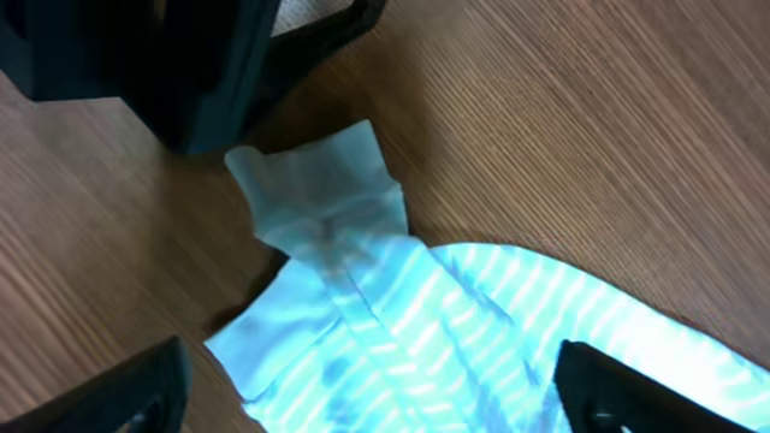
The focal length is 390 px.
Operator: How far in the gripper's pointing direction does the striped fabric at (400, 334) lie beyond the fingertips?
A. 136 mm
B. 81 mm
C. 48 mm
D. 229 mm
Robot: C
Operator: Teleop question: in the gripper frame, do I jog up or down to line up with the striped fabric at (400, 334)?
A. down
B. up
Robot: A
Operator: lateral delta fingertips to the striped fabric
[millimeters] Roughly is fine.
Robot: 7 mm to the right
